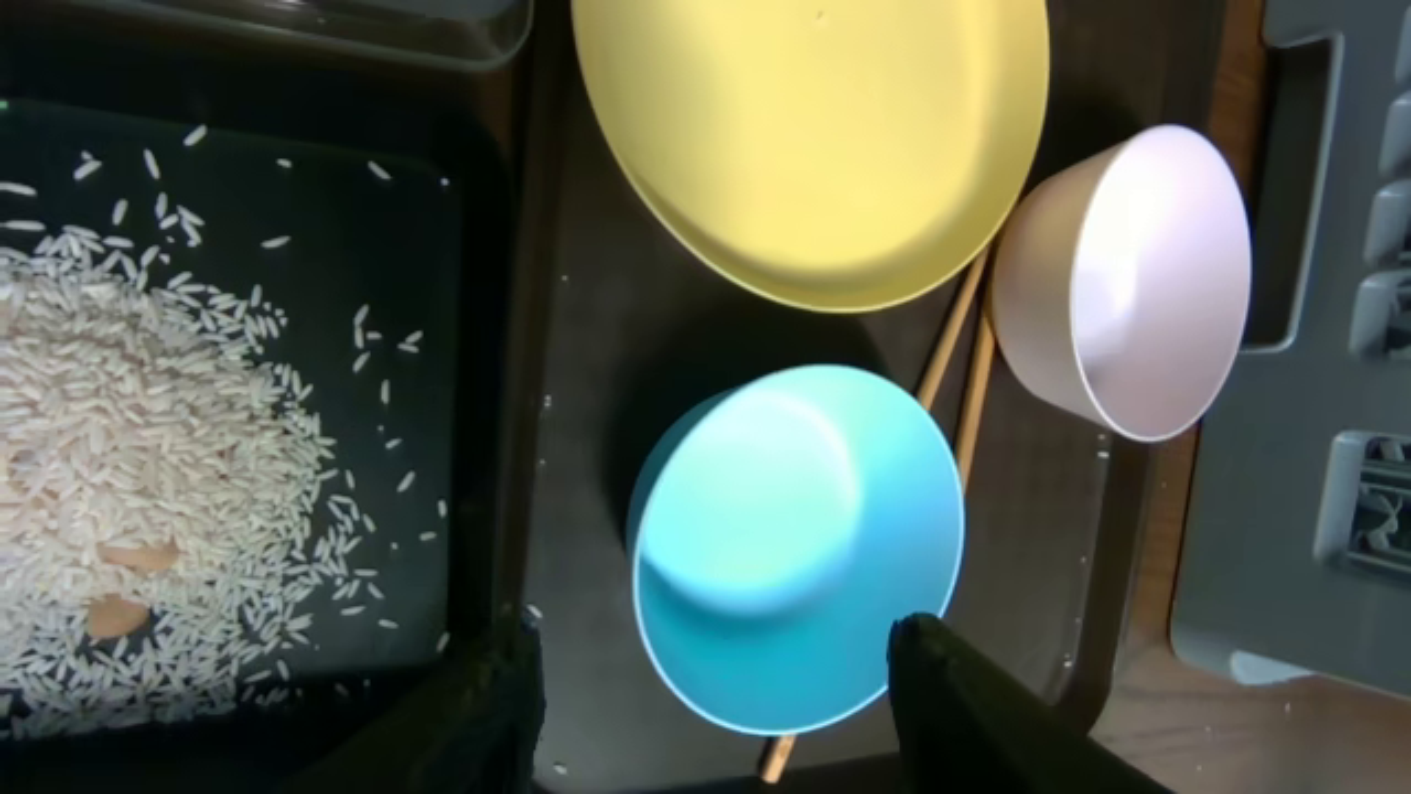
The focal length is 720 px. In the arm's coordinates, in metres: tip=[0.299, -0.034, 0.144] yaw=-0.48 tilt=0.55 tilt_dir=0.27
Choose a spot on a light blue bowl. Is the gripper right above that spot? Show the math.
Light blue bowl: pixel (796, 519)
Where the gripper would land: (518, 461)
Offset right in the image ≈ 0.100 m
Offset up in the image ≈ -0.028 m
Image right, in the arm's axes = (cos(yaw), sin(yaw)) = (cos(-0.48), sin(-0.48)) = (0.887, -0.462)
Image up, in the arm's axes = (-sin(yaw), cos(yaw)) = (0.462, 0.887)
Move = offset right * image right + offset up * image up = 0.100 * (0.887, -0.462) + (-0.028) * (0.462, 0.887) = (0.076, -0.071) m
Goal = tip + move = (0.299, -0.034) + (0.076, -0.071) = (0.375, -0.105) m
Length of the move = sqrt(0.076^2 + (-0.071)^2) = 0.104 m
Lined up (within 0.02 m)? 0.104 >= 0.02, so no
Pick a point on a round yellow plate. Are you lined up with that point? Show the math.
Round yellow plate: pixel (821, 124)
Where the gripper would land: (518, 461)
Offset right in the image ≈ 0.107 m
Offset up in the image ≈ 0.117 m
Image right, in the arm's axes = (cos(yaw), sin(yaw)) = (cos(-0.48), sin(-0.48)) = (0.887, -0.462)
Image up, in the arm's axes = (-sin(yaw), cos(yaw)) = (0.462, 0.887)
Move = offset right * image right + offset up * image up = 0.107 * (0.887, -0.462) + 0.117 * (0.462, 0.887) = (0.149, 0.054) m
Goal = tip + move = (0.299, -0.034) + (0.149, 0.054) = (0.448, 0.020) m
Length of the move = sqrt(0.149^2 + 0.054^2) = 0.158 m
Lined up (within 0.02 m)? 0.158 >= 0.02, so no
